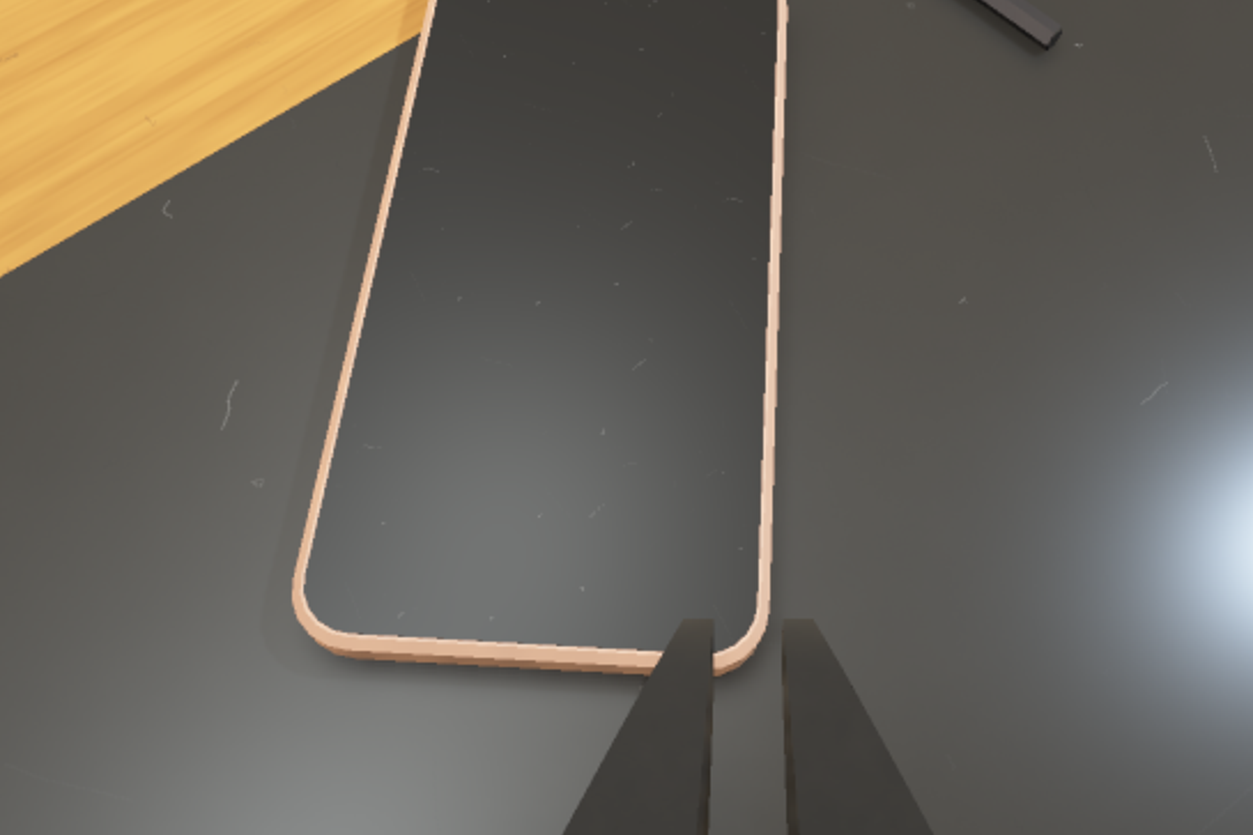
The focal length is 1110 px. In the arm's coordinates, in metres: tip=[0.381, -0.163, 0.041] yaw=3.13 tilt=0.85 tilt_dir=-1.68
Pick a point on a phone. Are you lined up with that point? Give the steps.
Phone: pixel (564, 325)
Going straight down, the gripper lands at: (711, 730)
Error right in the picture ≈ -0.027 m
Error up in the picture ≈ 0.065 m
Picture right, in the arm's axes = (cos(yaw), sin(yaw)) = (cos(3.13), sin(3.13)) = (-1.000, 0.012)
Picture up, in the arm's axes = (-sin(yaw), cos(yaw)) = (-0.012, -1.000)
Move = error right × picture right + error up × picture up = -0.027 × (-1.000, 0.012) + 0.065 × (-0.012, -1.000) = (0.026, -0.065) m
New position = tip + move = (0.381, -0.163) + (0.026, -0.065) = (0.407, -0.228) m
Distance to move = √(0.026² + (-0.065)²) = 0.070 m
Lined up (within 0.02 m)? 0.070 ≥ 0.02, so no
